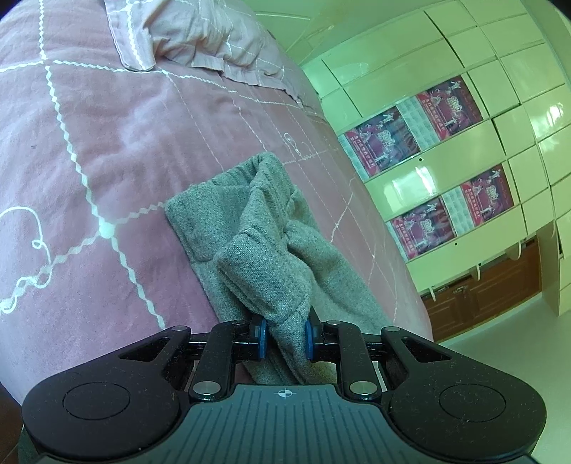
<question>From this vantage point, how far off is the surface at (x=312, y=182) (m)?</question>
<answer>0.477 metres, roughly.</answer>
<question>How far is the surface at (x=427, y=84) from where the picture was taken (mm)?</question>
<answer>1373 millimetres from the camera.</answer>
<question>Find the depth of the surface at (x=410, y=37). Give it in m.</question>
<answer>It's roughly 1.242 metres from the lens.</answer>
